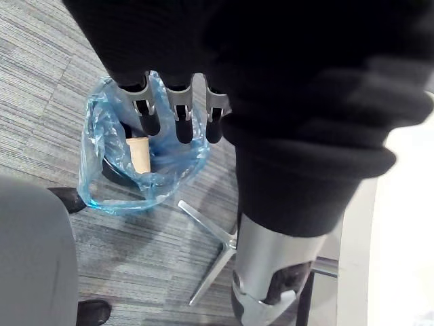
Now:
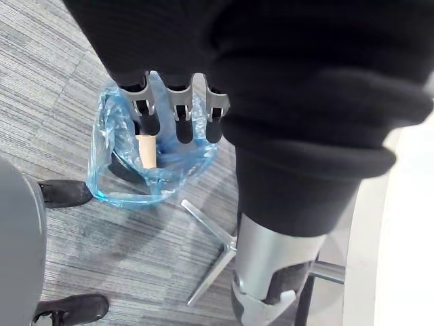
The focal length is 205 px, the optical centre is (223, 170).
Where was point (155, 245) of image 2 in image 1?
[154, 248]
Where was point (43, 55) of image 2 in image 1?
[29, 62]
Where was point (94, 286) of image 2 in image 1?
[95, 292]
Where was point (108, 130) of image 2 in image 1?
[97, 137]
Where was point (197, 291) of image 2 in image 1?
[198, 290]
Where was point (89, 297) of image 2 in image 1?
[90, 303]
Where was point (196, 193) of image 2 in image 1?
[192, 193]
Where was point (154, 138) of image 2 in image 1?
[147, 141]
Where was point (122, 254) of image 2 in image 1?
[121, 258]
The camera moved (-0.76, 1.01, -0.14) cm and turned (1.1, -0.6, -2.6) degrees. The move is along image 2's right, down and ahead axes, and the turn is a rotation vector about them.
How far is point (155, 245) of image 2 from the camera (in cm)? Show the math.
In image 1: (154, 248)
Lens distortion: small
Corrected for the turn = (154, 248) rotated by (-1.1, 0.6, 2.6) degrees = (152, 249)
Disparity in y = 249 - 245 = 4 px, too small to triangulate
Depth ~ 62.7 cm
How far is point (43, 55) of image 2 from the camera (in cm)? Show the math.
In image 1: (29, 62)
Lens distortion: small
Corrected for the turn = (29, 62) rotated by (-1.1, 0.6, 2.6) degrees = (40, 60)
Disparity in y = 60 - 55 = 5 px, too small to triangulate
Depth ~ 51.2 cm
